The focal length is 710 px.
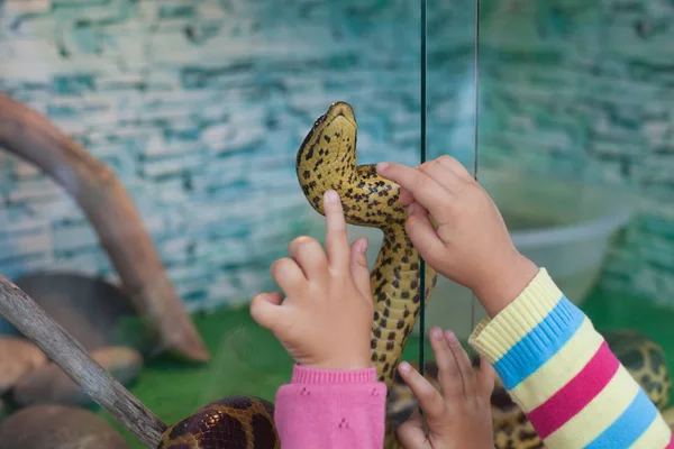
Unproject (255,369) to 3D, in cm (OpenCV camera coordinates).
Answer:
(-8, 14, 66)

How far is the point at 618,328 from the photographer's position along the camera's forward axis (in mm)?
1003

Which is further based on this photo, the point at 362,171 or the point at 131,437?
the point at 131,437

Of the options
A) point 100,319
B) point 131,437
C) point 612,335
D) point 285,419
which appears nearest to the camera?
point 285,419

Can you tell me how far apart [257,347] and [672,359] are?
26.3 inches

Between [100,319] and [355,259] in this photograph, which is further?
[100,319]

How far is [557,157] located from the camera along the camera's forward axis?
1.19 metres

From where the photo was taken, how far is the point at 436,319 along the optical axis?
679 mm

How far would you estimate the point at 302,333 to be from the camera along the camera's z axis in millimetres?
450

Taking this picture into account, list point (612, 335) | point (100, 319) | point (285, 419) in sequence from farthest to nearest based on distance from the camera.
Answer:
point (100, 319) → point (612, 335) → point (285, 419)

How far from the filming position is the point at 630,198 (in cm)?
121

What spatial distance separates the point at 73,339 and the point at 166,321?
524 mm

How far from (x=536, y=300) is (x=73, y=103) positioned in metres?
0.88

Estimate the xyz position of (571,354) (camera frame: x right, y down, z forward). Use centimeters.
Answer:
(16, 9, 48)

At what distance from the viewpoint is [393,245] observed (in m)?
0.60

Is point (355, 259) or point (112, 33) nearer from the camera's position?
point (355, 259)

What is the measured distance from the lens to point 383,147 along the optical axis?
783 mm

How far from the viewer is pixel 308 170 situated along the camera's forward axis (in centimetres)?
52

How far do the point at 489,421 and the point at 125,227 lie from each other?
0.73 meters

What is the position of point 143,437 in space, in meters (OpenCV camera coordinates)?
(-0.15, 0.17, 0.56)

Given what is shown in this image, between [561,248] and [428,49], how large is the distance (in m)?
0.51

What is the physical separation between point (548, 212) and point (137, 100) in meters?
0.68

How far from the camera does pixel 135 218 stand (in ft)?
3.74
